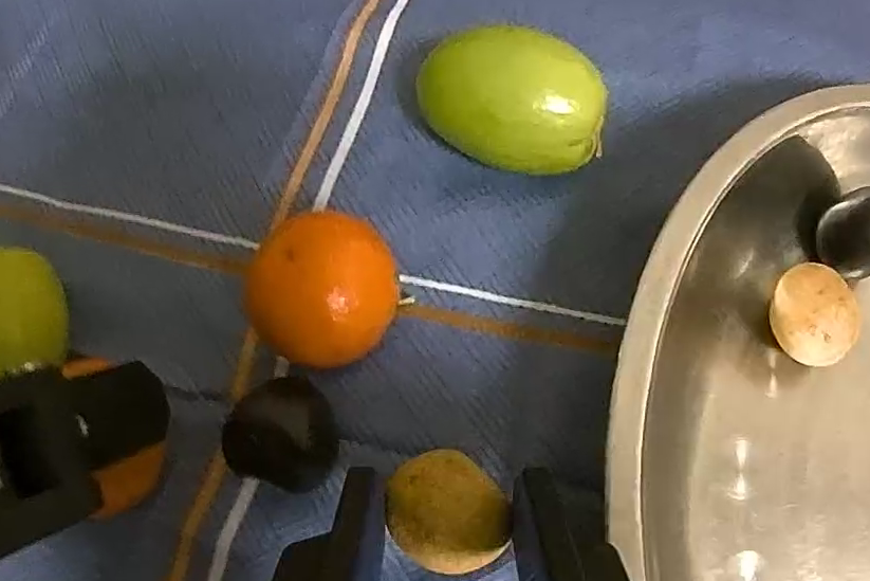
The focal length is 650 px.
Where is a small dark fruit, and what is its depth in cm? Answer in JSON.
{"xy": [282, 432], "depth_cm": 13.7}
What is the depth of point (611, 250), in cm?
16.7
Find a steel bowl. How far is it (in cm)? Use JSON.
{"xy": [852, 498], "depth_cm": 14.4}
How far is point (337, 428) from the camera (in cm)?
14.6
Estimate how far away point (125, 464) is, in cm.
12.9
